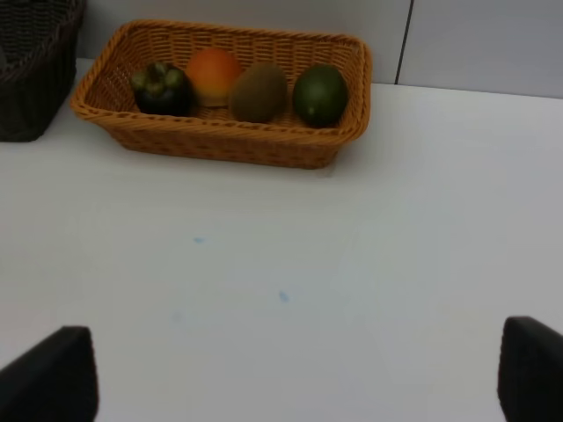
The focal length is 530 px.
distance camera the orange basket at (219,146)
55.2 cm
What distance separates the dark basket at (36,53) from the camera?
53.9 cm
